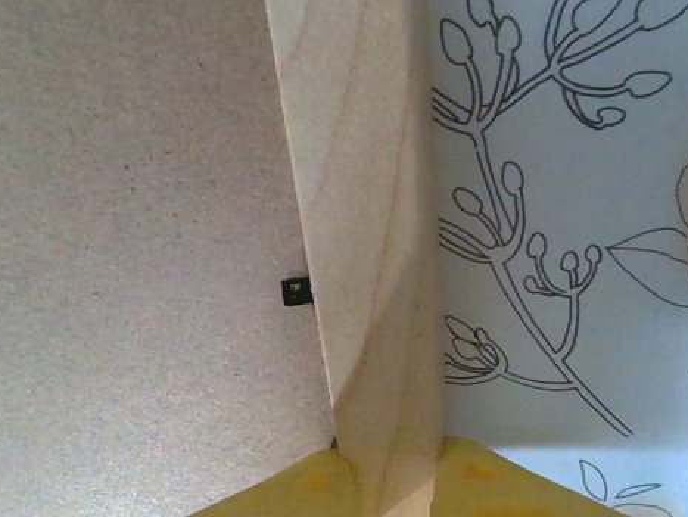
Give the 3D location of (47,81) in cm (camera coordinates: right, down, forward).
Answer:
(-4.2, -2.5, 8.5)

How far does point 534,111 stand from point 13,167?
0.258 ft

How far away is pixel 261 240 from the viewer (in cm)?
8.9

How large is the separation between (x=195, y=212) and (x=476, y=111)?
0.146 ft

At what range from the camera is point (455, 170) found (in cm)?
7.7

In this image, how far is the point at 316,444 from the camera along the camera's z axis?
0.347ft

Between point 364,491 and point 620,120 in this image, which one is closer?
point 620,120

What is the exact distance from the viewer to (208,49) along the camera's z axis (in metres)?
0.08

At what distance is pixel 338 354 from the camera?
0.09 m

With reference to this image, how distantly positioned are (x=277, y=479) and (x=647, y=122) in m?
0.07

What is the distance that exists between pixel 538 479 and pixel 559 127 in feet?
0.15

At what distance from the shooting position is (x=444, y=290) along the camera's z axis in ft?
0.28

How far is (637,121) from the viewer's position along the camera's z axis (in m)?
0.07

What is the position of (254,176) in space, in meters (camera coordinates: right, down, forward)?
(-0.013, -0.012, 0.084)

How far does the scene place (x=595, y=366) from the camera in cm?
8.7

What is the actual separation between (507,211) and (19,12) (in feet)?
0.24

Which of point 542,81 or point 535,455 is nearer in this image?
point 542,81

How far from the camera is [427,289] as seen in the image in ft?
0.26

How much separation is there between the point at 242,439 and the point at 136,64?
0.07 meters

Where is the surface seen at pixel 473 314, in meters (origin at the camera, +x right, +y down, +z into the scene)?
(0.020, 0.009, 0.087)
